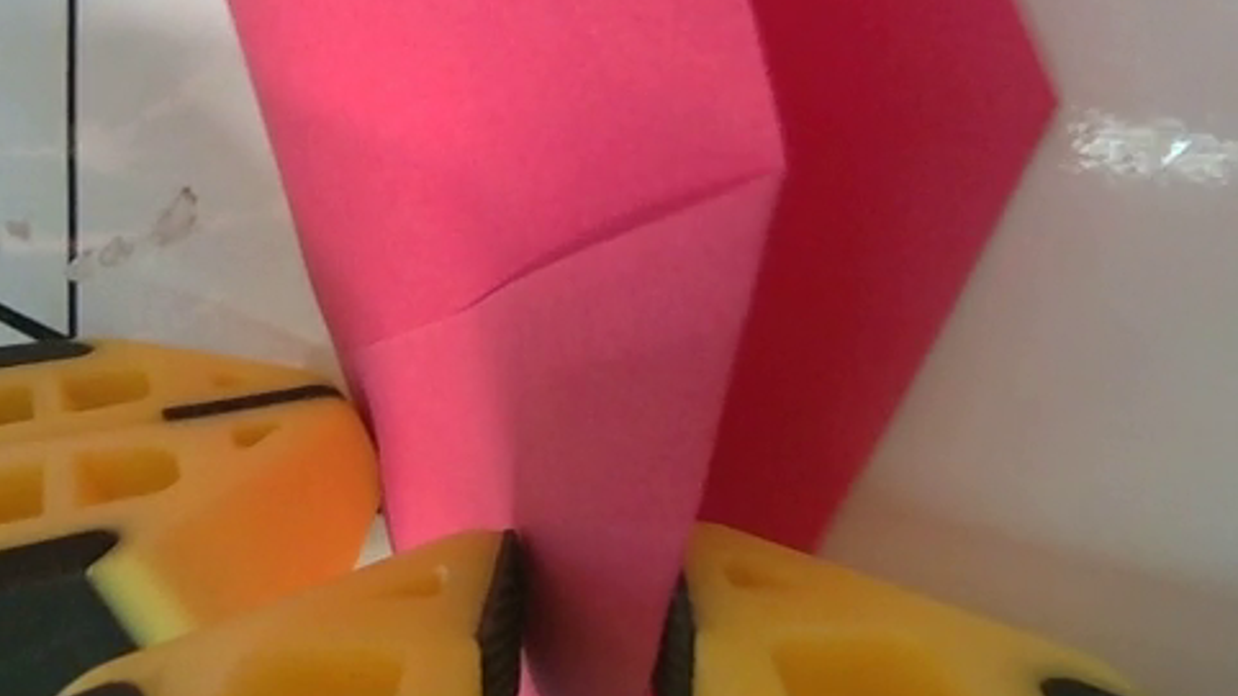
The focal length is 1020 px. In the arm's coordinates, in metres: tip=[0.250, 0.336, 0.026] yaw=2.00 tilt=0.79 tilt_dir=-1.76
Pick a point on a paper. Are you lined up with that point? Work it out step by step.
Paper: pixel (514, 16)
Going straight down, the gripper lands at: (601, 573)
Offset right in the image: about -0.014 m
Offset up in the image: about 0.054 m
Image right, in the arm's axes = (cos(yaw), sin(yaw)) = (cos(2.00), sin(2.00)) = (-0.416, 0.909)
Image up, in the arm's axes = (-sin(yaw), cos(yaw)) = (-0.909, -0.416)
Move = offset right * image right + offset up * image up = -0.014 * (-0.416, 0.909) + 0.054 * (-0.909, -0.416) = (-0.043, -0.035) m
Goal = tip + move = (0.250, 0.336) + (-0.043, -0.035) = (0.207, 0.301) m
Distance to move = sqrt((-0.043)^2 + (-0.035)^2) = 0.055 m
Lined up (within 0.02 m)? 0.055 >= 0.02, so no
